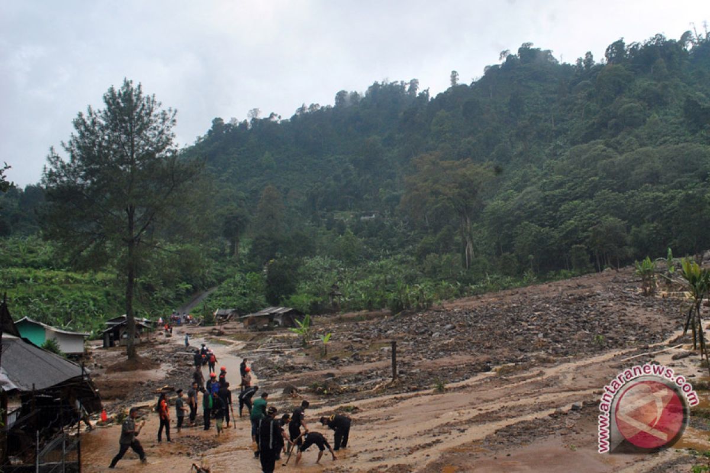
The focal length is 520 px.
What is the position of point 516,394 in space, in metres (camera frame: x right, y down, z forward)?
(4.21, 4.12, 13.70)

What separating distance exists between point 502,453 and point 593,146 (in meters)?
64.3

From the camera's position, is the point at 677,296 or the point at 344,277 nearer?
the point at 677,296

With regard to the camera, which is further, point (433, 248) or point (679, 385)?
point (433, 248)

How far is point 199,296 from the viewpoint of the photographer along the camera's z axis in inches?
2341

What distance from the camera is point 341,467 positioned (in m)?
9.38

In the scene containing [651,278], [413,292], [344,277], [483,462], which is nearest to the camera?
[483,462]

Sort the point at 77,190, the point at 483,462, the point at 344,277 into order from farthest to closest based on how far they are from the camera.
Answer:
the point at 344,277
the point at 77,190
the point at 483,462

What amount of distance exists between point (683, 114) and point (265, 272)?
57.6m

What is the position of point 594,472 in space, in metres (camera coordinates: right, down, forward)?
(3.69, 3.64, 8.08)

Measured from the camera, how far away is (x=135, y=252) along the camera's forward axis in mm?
23094

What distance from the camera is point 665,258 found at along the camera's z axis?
41812mm

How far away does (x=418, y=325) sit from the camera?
2911 cm

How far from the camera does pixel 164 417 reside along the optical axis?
11.8 metres

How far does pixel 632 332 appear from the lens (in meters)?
21.5

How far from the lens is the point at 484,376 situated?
16.6 meters

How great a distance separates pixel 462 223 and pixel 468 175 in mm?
6128

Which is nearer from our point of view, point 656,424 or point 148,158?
point 656,424

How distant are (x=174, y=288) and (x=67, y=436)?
50.0 metres

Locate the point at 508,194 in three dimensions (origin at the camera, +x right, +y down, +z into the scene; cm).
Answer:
(2000, -551, 6838)

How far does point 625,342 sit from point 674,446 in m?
12.2

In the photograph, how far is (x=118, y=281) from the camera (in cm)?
2534

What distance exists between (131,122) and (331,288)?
30212mm
